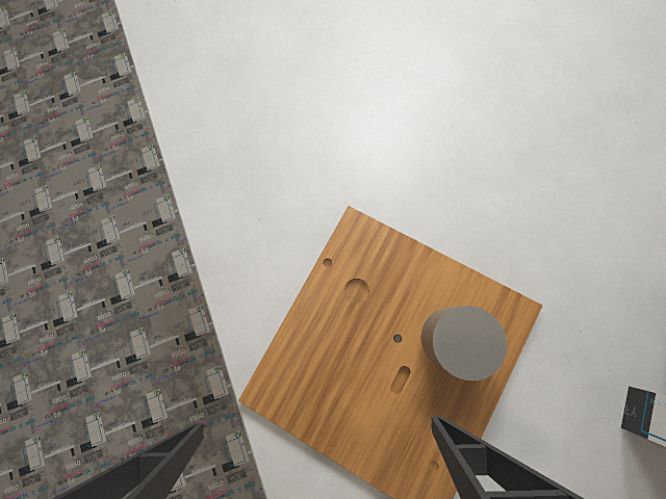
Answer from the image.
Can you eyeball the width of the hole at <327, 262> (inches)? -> 0.3
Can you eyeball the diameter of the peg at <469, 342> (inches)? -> 2.1
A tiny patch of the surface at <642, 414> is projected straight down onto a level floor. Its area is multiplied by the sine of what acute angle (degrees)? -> 0
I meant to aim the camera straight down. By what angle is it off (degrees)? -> 11
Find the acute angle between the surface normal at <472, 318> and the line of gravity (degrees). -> 0
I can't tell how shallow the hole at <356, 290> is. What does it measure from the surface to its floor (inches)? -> 0.2
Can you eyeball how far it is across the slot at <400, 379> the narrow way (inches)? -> 0.4
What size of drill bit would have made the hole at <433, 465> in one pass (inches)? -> 0.3
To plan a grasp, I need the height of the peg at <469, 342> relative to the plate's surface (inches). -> 1.9
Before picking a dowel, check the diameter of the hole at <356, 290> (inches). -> 0.9
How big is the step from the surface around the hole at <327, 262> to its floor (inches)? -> 0.2
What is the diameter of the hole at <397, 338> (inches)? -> 0.3
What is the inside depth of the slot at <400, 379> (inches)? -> 0.3
